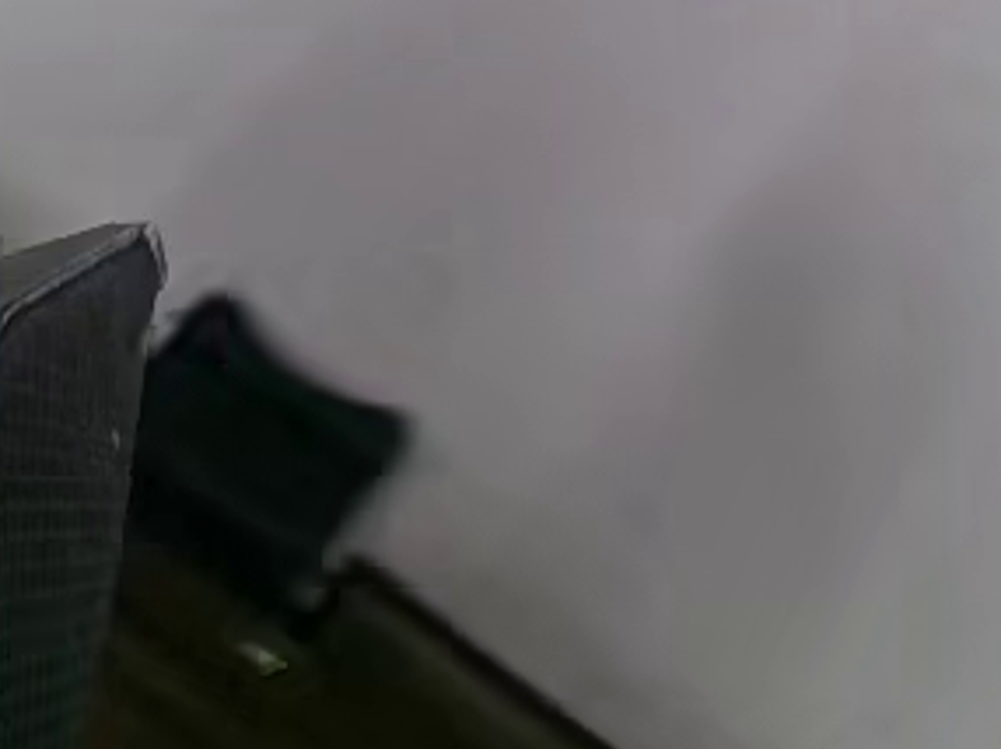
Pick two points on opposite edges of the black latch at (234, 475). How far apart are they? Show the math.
Real size ≈ 2.6 cm
Opposite edges: (189, 546), (301, 372)
Size in the image = √((301 - 189)² + (546 - 372)²) = 207 px
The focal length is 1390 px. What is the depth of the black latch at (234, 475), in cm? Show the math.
Distance = focal length × real size / size in the image = 1390 × 2.6 / 207 = 17.5 cm
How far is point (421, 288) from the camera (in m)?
0.185
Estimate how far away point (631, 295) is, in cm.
18.5
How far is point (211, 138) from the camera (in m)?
0.194
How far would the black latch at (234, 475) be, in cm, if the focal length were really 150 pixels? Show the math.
Distance = focal length × real size / size in the image = 150 × 2.6 / 207 = 1.9 cm
